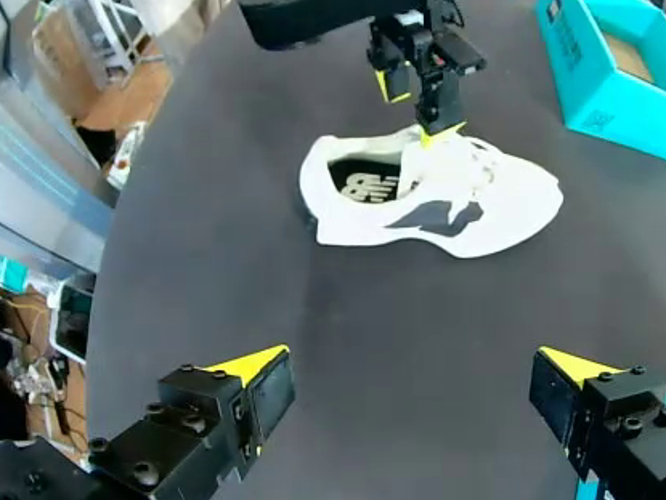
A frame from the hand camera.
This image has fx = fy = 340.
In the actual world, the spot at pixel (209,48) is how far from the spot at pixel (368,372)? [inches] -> Around 22.6 inches.
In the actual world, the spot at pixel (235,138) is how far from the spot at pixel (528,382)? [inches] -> Around 18.7 inches.
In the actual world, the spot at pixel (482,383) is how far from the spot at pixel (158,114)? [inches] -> Around 23.3 inches.
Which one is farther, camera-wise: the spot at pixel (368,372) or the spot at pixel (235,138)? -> The spot at pixel (235,138).
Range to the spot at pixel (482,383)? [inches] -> Around 12.4 inches.
